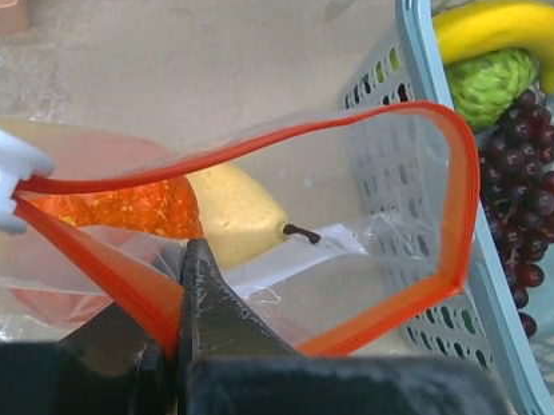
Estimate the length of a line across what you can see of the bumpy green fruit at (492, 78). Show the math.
Real size ≈ 4.4 cm
Endpoints: (485, 53), (503, 112)
Size in the image = √((503 − 485)² + (112 − 53)²) = 62 px
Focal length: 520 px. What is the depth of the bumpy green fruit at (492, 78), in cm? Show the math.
Depth = focal length × real size / size in the image = 520 × 4.4 / 62 = 36.9 cm
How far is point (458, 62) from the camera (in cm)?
36.6
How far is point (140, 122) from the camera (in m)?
0.402
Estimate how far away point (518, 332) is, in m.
0.232
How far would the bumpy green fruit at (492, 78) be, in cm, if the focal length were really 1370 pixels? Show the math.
Depth = focal length × real size / size in the image = 1370 × 4.4 / 62 = 97.2 cm
